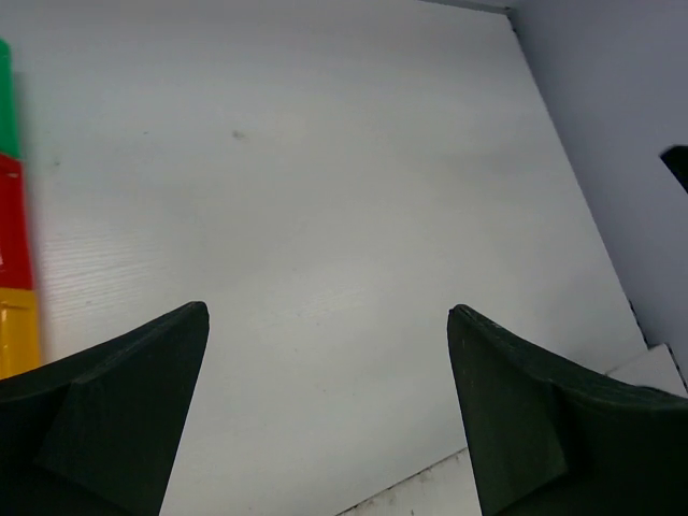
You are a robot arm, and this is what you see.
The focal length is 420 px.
<question>What's the depth of the spot at pixel (396, 476) in this frame? Roughly is fine. Write numbers in words.</question>
<answer>forty-seven centimetres</answer>
<question>Is the spot at pixel (598, 269) more in the foreground than the spot at pixel (163, 68)?</question>
<answer>no</answer>
<question>How far does the spot at pixel (324, 251) lie from the point of view of this shot? Roughly is fine. Write numbers in words.</question>
<answer>fifty-one centimetres</answer>
<question>Estimate the distance that separates the spot at pixel (163, 68) and the spot at pixel (324, 251). Roughly is fine. Write numbers in words.</question>
<answer>twenty-nine centimetres</answer>
<question>distance camera the spot at pixel (330, 386)
Roughly is fine. Write numbers in words.</question>
<answer>forty-six centimetres</answer>
